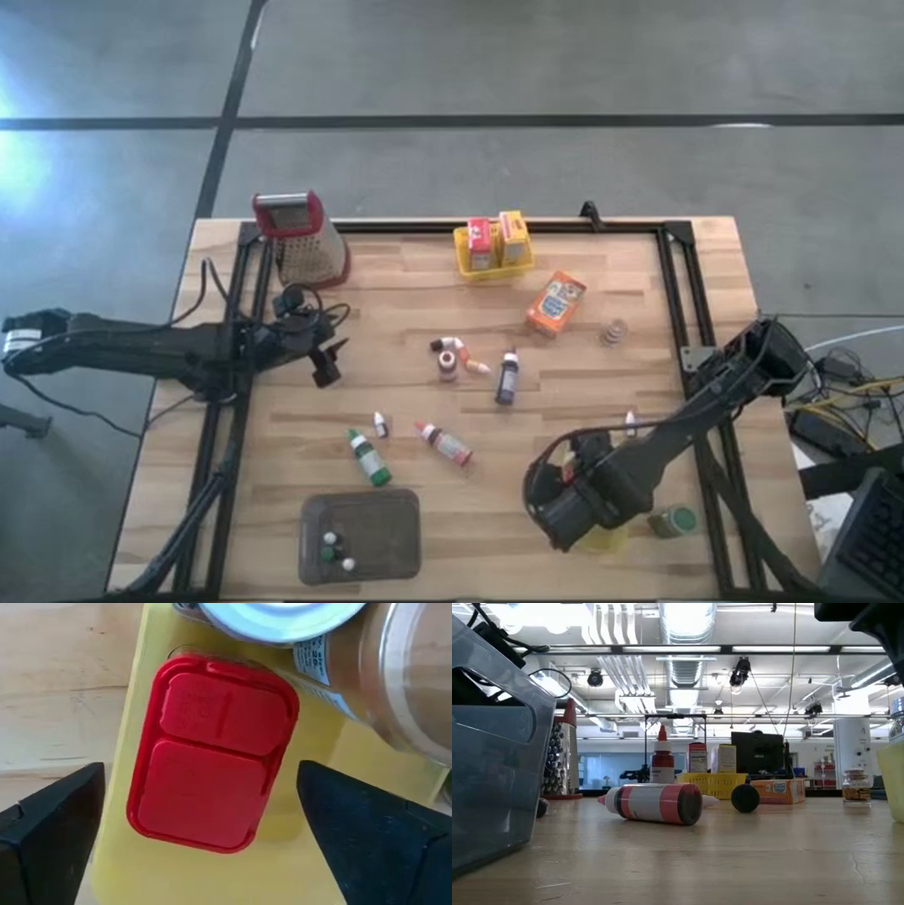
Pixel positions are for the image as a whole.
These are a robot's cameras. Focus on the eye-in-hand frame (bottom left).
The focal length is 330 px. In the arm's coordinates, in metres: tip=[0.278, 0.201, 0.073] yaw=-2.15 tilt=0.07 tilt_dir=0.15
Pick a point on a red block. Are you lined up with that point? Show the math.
Red block: at (212, 767)
Going straight down, the gripper lands at: (209, 777)
Gap right in the image ≈ 0.001 m
Gap up in the image ≈ 0.004 m
Image right, in the arm's axes = (cos(yaw), sin(yaw)) = (cos(-2.15), sin(-2.15)) = (-0.547, -0.837)
Image up, in the arm's axes = (-sin(yaw), cos(yaw)) = (0.837, -0.547)
Move = gap right * image right + gap up * image up = 0.001 * (-0.547, -0.837) + 0.004 * (0.837, -0.547) = (0.003, -0.003) m
Target = tip + move = (0.278, 0.201) + (0.003, -0.003) = (0.281, 0.198) m
Length of the move = sqrt(0.003^2 + (-0.003)^2) = 0.004 m
Lined up (within 0.02 m)? 0.004 < 0.02, so yes
